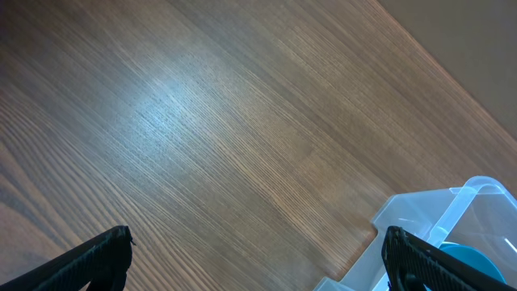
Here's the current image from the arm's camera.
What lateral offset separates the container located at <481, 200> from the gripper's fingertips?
Right by 9.9 inches

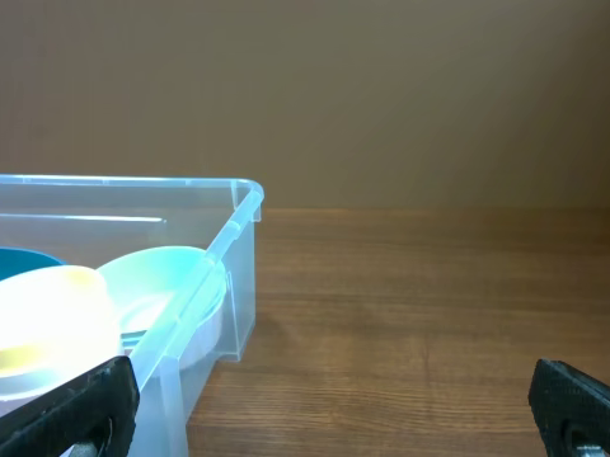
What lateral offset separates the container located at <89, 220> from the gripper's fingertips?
Left by 9.6 inches

